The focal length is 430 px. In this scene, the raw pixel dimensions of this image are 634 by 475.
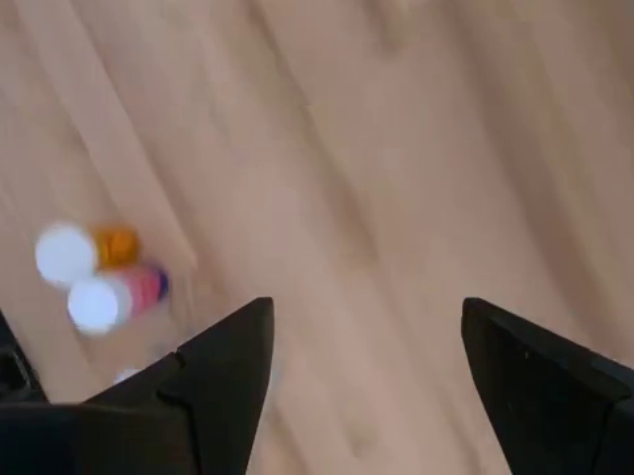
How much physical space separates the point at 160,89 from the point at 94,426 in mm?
366

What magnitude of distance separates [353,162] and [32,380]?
1.154 feet

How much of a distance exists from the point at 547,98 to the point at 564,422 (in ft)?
1.023

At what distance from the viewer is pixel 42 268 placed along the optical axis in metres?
0.315

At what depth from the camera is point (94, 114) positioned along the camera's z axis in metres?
0.369

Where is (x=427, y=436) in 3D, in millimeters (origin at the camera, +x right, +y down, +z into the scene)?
(93, 166, 353)

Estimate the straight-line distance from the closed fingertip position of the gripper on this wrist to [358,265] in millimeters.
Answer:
241

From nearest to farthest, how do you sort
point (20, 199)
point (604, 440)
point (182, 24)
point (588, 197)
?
point (604, 440) → point (588, 197) → point (182, 24) → point (20, 199)

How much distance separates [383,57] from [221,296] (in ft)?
0.768

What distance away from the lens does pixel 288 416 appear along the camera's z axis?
1.213 ft

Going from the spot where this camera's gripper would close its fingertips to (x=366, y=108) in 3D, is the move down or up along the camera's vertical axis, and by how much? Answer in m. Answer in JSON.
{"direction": "up", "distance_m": 0.120}

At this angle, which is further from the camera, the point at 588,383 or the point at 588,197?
the point at 588,197

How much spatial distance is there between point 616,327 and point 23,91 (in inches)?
20.74

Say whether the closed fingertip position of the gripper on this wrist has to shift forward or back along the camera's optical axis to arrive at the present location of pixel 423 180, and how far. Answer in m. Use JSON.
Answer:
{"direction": "forward", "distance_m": 0.226}

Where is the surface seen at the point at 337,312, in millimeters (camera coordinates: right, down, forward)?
(17, 62, 355)

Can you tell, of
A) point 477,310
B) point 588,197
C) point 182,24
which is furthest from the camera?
point 182,24

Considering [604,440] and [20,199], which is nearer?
[604,440]

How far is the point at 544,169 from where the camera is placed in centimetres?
32.0

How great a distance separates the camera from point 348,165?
34.2cm

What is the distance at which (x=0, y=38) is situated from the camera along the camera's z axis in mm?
375

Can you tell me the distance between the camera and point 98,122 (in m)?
0.370

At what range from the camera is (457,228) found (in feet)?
1.095

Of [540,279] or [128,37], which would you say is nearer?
[540,279]

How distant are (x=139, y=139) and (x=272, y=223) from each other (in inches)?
5.26

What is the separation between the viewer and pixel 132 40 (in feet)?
1.175

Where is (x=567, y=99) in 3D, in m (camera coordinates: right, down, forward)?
(0.187, -0.103, 0.312)

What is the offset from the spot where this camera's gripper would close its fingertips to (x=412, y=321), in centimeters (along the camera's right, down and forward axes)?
(6.4, 4.9, 23.8)
